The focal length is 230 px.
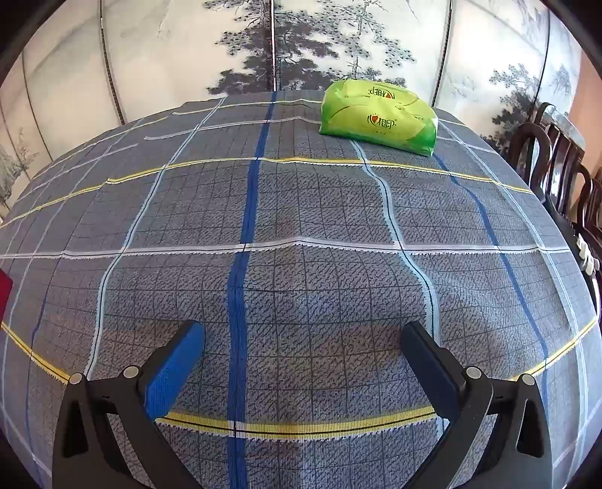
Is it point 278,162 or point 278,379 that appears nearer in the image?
point 278,379

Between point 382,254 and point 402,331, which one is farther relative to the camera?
point 382,254

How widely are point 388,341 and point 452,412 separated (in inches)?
2.31

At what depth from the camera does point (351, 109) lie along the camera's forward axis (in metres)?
0.208

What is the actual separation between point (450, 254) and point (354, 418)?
0.127 m

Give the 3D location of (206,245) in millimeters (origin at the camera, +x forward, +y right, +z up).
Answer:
(146, -64, 7)

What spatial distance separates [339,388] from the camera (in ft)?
0.315

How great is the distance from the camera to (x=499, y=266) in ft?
0.450

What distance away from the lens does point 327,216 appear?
162 mm

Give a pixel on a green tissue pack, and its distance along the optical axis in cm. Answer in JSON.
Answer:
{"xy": [378, 117], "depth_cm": 20.5}

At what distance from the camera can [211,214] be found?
164mm

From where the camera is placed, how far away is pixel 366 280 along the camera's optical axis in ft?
0.433

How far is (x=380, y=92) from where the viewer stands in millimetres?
212

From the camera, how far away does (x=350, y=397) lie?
9.3 cm

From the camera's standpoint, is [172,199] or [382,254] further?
[172,199]

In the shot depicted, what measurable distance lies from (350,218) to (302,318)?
3.16 inches

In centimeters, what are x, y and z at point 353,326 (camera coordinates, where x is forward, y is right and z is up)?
(11.5, 2.7, -3.7)

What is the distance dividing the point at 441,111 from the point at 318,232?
49.8 centimetres
